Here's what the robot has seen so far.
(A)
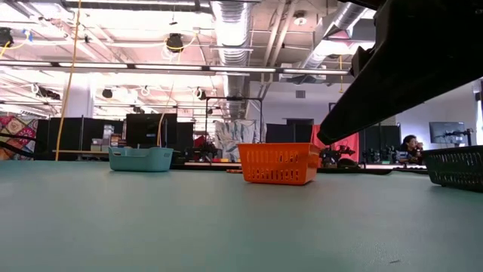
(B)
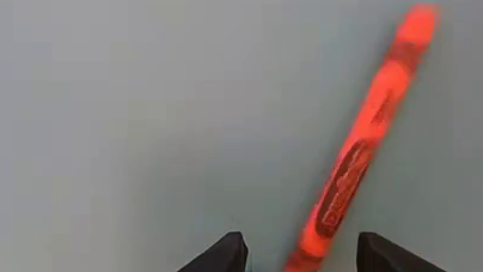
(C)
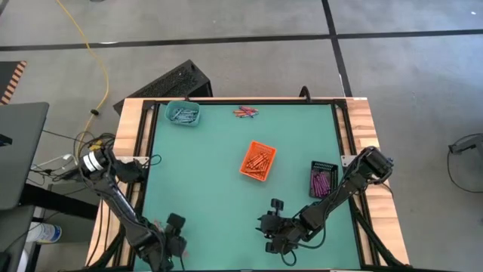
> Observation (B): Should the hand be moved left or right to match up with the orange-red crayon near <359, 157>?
right
